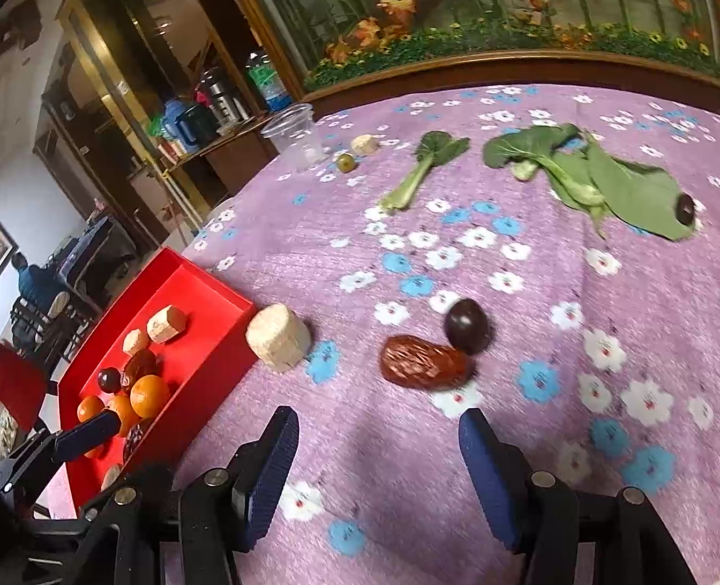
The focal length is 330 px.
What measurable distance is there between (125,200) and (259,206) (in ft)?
11.90

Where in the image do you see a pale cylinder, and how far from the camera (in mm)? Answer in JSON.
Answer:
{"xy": [279, 337], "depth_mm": 190}

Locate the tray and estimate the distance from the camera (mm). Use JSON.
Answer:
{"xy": [205, 322], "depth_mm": 271}

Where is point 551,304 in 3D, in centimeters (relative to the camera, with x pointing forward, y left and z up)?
(15.9, -10.5, -0.4)

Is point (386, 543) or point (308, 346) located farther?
point (308, 346)

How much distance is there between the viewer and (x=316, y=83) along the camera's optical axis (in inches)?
48.95

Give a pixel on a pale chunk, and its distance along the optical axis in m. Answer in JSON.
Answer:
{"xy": [365, 144], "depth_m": 0.390}

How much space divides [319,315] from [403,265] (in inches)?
2.62

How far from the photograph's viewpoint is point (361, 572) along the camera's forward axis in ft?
0.34

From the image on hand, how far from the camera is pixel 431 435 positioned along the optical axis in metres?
0.14

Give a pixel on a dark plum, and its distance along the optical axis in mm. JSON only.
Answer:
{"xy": [466, 325], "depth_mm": 151}

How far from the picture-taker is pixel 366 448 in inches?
5.80

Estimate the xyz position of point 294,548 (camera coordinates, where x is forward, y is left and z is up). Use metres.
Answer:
(0.122, 0.034, -0.123)

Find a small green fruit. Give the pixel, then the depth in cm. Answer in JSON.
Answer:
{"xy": [346, 163], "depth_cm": 37.3}

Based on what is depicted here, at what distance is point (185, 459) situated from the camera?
0.606ft

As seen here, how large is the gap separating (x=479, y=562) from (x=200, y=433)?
0.627 feet

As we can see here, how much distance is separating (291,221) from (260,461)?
297mm

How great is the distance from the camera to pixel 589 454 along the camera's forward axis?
0.336ft

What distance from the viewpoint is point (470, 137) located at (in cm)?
33.8

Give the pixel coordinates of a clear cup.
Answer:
(297, 137)

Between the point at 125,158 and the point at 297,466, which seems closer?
the point at 297,466

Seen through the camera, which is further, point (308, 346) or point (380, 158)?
point (380, 158)

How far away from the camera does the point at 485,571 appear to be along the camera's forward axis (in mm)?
88
